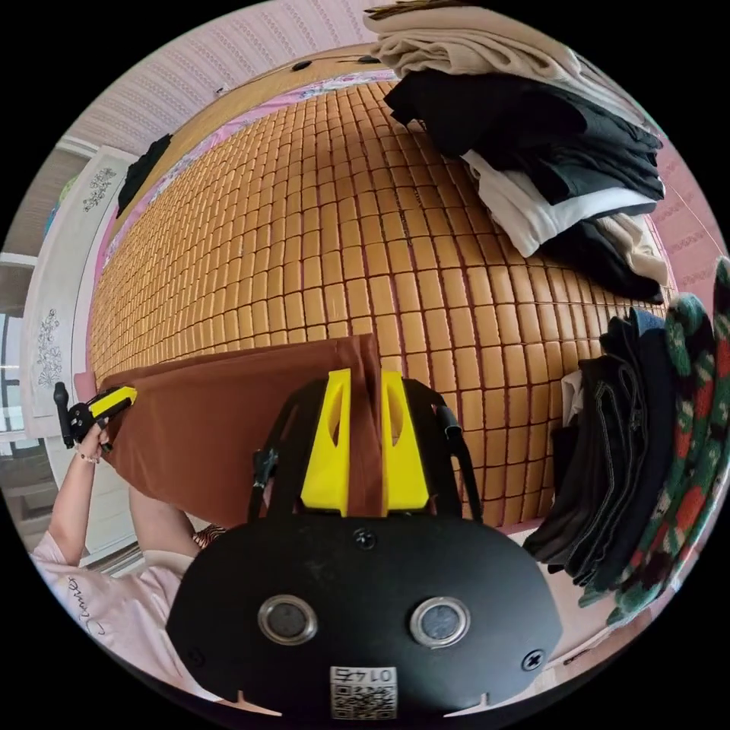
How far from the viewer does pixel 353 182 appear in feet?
0.63

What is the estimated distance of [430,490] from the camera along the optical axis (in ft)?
0.20

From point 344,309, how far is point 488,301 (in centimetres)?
13.3

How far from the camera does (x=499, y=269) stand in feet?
0.54

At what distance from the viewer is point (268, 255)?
21.5 cm

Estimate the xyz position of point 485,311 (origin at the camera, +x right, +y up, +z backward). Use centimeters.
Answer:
(10.5, 5.6, -17.1)

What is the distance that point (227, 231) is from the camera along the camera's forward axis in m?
0.23

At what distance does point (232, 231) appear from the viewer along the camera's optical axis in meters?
0.23

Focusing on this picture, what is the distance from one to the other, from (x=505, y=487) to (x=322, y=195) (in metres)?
0.38

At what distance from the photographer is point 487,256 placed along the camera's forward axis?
0.17m

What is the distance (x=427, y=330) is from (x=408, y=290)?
4.0 centimetres

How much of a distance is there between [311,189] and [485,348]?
0.27 meters

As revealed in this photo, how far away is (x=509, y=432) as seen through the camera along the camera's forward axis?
0.554 feet

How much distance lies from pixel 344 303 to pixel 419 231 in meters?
0.10

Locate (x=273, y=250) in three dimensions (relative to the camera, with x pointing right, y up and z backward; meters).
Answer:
(-0.111, 0.144, -0.213)

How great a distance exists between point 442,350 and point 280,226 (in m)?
0.23

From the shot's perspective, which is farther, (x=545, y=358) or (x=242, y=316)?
(x=242, y=316)

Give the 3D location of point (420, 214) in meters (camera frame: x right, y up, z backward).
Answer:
(0.053, 0.160, -0.178)

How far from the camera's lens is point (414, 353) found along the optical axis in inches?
7.36
